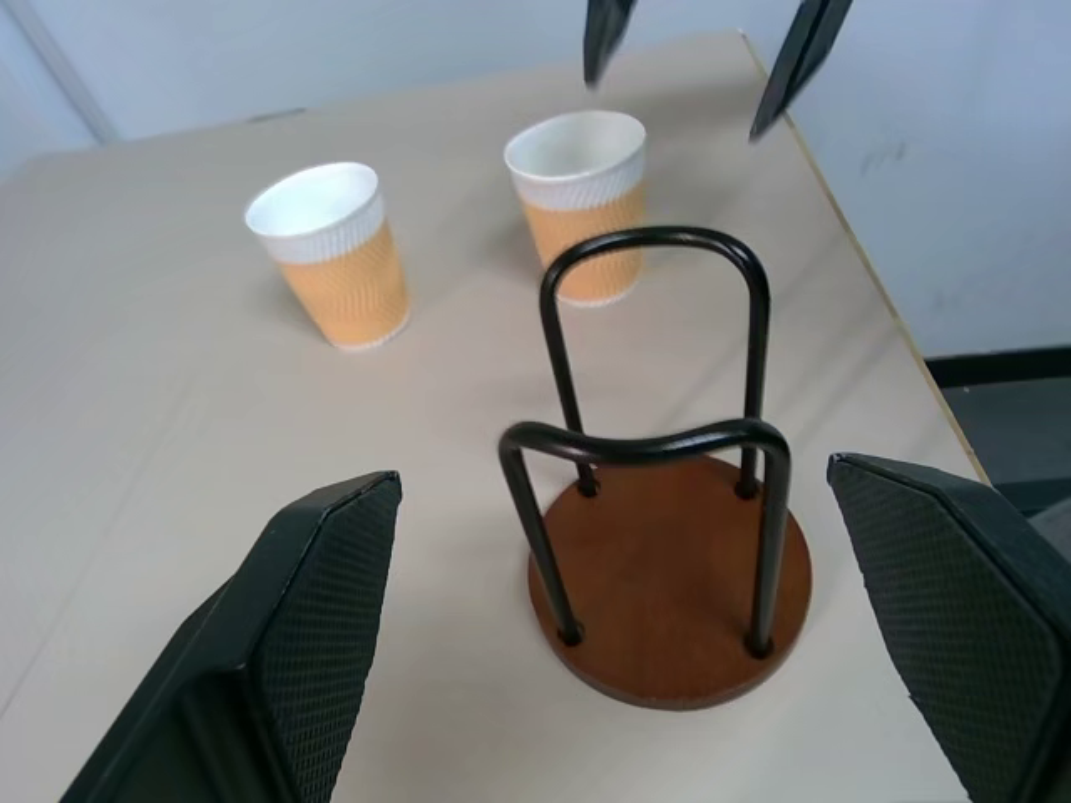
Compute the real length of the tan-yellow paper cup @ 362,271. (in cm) 10.0cm
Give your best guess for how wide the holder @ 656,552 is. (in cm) 7.0cm
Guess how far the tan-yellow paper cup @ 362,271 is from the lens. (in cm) 34.5cm
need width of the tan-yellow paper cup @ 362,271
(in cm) 6.1cm
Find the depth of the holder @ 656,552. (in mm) 251mm
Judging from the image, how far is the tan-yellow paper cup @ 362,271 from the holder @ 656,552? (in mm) 209mm
